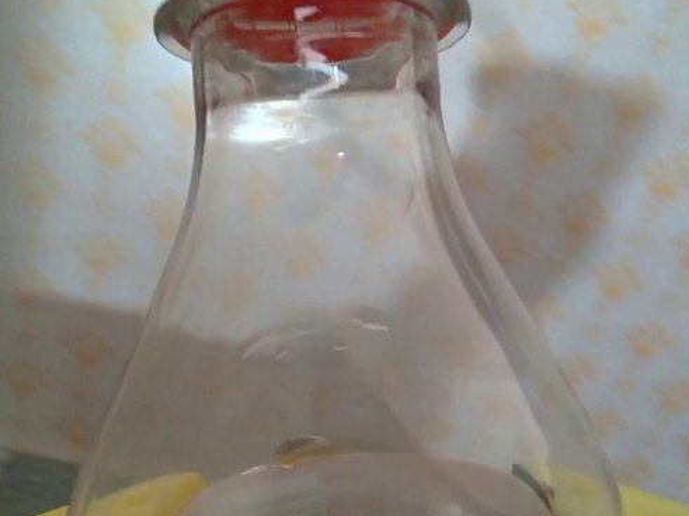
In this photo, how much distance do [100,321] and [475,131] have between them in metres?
0.47

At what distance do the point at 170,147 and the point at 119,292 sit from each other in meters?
0.18

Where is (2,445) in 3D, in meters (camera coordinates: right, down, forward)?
(-0.435, 0.238, 0.690)

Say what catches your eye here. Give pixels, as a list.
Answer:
- red-capped bottle [333, 342]

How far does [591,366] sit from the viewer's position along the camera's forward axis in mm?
658

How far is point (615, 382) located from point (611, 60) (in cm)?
37.4

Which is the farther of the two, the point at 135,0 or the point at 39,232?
the point at 39,232

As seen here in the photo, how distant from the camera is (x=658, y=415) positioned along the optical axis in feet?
2.24

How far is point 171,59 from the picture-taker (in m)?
0.54

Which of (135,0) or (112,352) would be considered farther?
(112,352)

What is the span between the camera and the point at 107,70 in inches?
21.48

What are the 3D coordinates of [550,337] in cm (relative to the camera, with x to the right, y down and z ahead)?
(24.4, 9.4, 64.5)

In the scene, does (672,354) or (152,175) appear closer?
(152,175)

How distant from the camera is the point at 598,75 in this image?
0.55 metres

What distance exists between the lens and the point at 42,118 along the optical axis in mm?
561

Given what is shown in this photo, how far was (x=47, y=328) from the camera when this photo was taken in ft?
2.10

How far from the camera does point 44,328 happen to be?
2.103ft

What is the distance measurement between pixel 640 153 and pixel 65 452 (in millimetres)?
766
